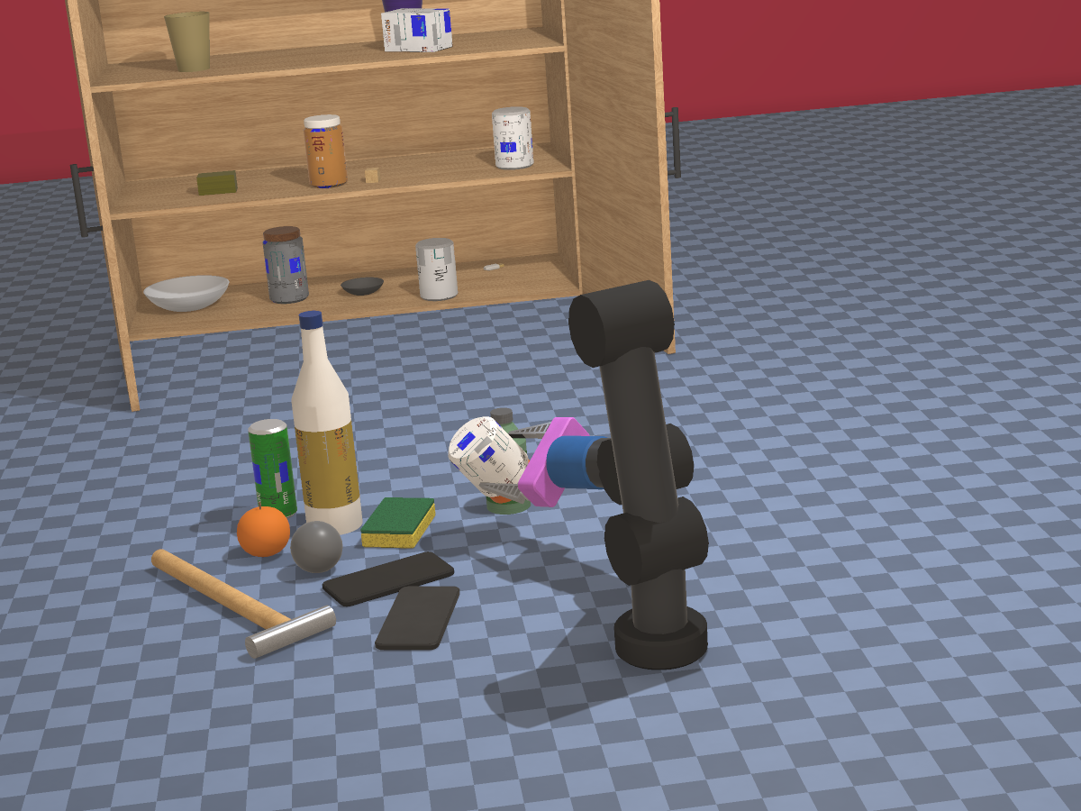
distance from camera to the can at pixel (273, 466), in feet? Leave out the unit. 7.8
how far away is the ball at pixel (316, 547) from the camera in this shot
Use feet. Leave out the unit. 7.2
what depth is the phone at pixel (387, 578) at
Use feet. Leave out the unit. 7.1
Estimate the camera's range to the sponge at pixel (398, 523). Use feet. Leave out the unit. 7.5
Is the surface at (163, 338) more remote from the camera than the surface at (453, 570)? Yes.
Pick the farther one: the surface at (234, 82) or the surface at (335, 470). surface at (234, 82)
